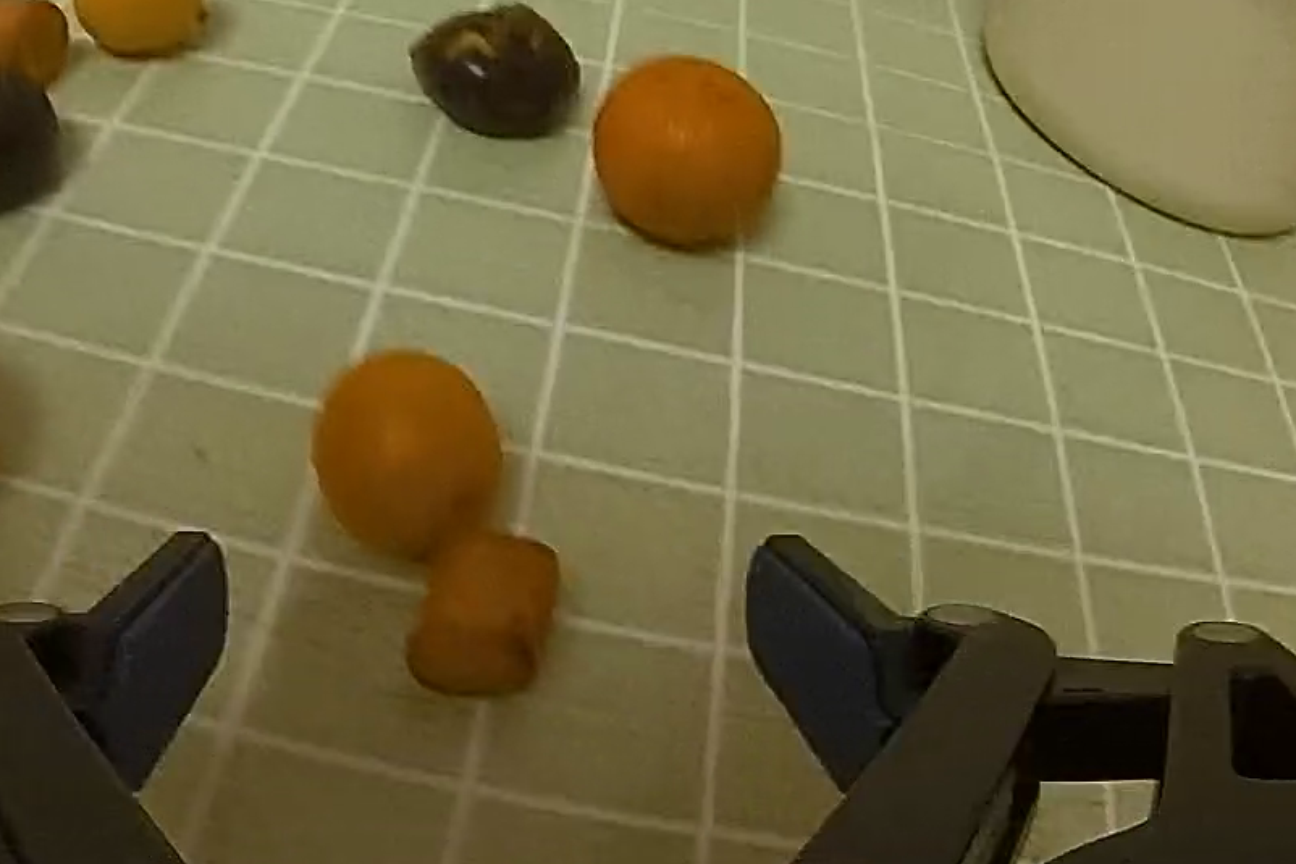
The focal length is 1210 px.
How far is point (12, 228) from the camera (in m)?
0.252
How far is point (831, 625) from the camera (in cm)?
10.8
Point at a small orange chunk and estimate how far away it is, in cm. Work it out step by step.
Location: (483, 612)
Opposite edges: (462, 696), (512, 534)
Span in the image = √((512 − 462)² + (696 − 534)²) = 170 px
True span ≈ 2.7 cm
Distance from the camera = focal length × true span / span in the image = 1210 × 2.7 / 170 = 19.2 cm
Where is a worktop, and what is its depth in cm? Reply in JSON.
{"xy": [1052, 443], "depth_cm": 24.3}
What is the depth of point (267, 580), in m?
0.198
